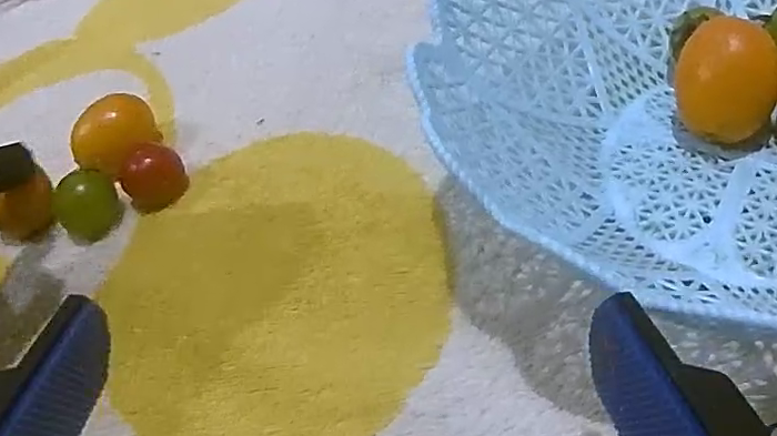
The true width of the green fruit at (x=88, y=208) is 1.2 inches.
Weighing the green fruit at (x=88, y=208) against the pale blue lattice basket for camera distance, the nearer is the pale blue lattice basket.
